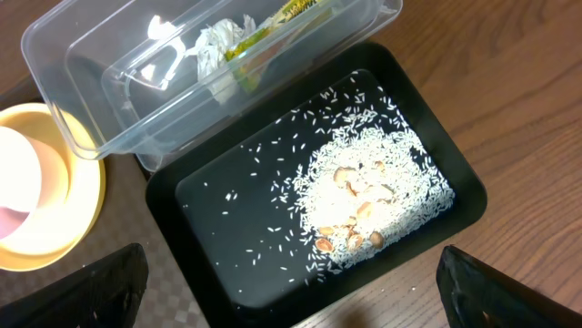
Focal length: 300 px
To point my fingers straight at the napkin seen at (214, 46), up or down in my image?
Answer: Up.
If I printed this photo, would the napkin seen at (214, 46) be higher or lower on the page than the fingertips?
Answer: Higher.
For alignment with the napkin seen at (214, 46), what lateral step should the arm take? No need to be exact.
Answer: Left 8 centimeters.
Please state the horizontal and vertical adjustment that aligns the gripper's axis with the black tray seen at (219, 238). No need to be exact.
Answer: Left 7 centimeters; down 13 centimeters.
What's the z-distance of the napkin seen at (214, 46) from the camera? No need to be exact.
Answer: 30 centimeters.
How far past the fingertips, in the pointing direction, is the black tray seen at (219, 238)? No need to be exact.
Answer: 18 centimeters.
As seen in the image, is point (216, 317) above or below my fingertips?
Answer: Below.
